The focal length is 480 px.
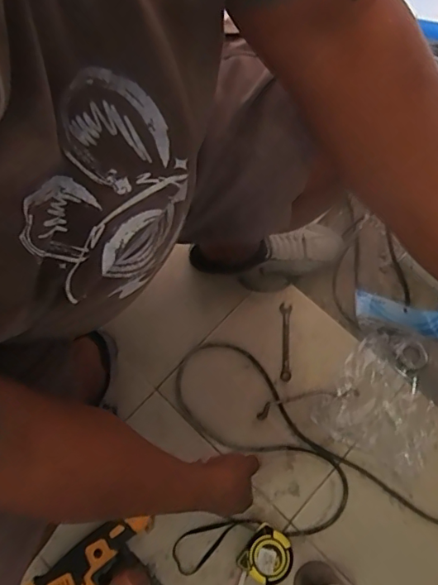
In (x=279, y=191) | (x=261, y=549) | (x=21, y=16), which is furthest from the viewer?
(x=261, y=549)

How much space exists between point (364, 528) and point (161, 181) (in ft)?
2.129

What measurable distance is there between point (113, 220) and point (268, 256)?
48.0 cm

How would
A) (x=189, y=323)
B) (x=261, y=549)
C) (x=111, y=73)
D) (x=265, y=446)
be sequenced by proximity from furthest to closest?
(x=189, y=323) > (x=265, y=446) > (x=261, y=549) > (x=111, y=73)

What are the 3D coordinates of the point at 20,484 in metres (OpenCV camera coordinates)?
(-0.144, 0.139, 0.347)

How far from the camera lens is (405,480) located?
0.739 metres

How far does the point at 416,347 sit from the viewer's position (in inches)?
33.05

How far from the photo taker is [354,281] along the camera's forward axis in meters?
0.894

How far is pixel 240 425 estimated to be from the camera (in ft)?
2.547

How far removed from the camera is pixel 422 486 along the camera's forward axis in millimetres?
739

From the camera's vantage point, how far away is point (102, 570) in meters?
0.693

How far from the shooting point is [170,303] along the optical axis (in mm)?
867

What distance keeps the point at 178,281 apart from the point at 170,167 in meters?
0.552

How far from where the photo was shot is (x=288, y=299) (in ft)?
2.766

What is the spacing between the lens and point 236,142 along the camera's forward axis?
461mm

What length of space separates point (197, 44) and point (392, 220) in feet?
0.647

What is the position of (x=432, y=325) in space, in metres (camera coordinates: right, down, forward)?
(0.385, 0.060, 0.852)

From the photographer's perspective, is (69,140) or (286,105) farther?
(286,105)

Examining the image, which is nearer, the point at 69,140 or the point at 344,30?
the point at 69,140

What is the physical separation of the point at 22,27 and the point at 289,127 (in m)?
0.282

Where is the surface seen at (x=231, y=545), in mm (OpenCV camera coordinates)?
(20, 391, 730)

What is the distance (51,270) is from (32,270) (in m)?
0.027

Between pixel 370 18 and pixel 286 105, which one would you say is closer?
pixel 370 18
